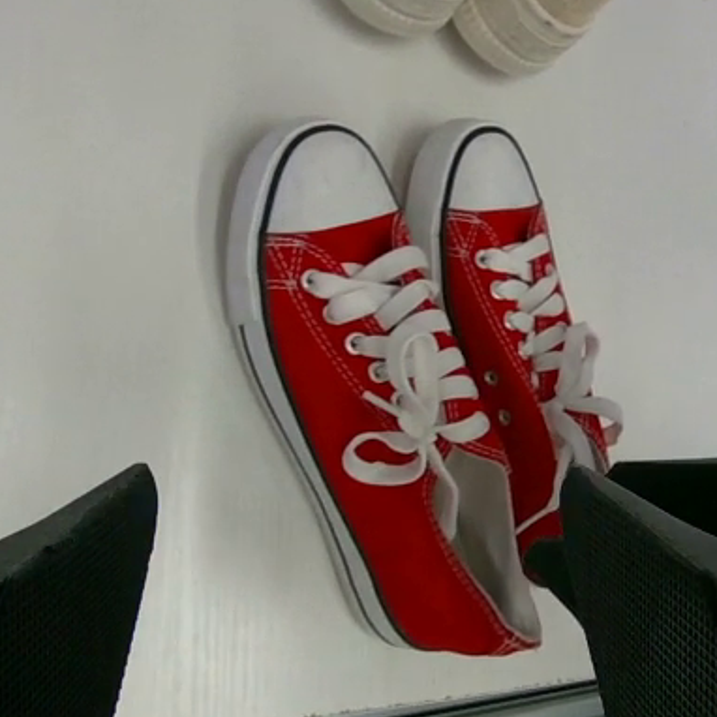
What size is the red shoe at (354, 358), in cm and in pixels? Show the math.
Physical size ~ 23.7 cm
Opposite edges: (266, 139), (475, 654)
Size in pixels = sqrt((475 - 266)**2 + (654 - 139)**2) = 556 px
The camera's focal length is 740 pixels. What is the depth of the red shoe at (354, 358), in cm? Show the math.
Distance from the camera = focal length * physical size / size in pixels = 740 * 23.7 / 556 = 31.5 cm
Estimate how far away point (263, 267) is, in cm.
30.1
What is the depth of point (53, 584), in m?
0.109
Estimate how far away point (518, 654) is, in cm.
40.8
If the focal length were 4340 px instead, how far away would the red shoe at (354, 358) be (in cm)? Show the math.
Distance from the camera = focal length * physical size / size in pixels = 4340 * 23.7 / 556 = 185.0 cm
